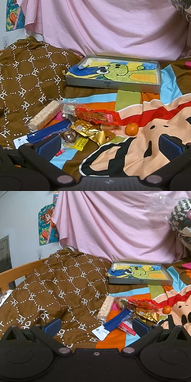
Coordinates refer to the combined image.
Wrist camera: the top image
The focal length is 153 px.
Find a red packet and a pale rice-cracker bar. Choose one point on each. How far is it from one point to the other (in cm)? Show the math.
Red packet: at (97, 116), depth ≈ 42.2 cm
Pale rice-cracker bar: at (46, 117), depth ≈ 41.0 cm
Offset in the image plane ≈ 14.9 cm
Depth offset = 42.2 − 41.0 = 1.2 cm
Straight-line distance = √(offset in the image plane² + depth offset²) = √(14.9² + 1.2²) = 14.9 cm
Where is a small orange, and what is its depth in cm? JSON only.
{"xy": [131, 128], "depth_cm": 39.1}
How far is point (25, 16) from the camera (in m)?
0.67
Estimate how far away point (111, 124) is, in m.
0.40
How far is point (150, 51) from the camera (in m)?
0.68
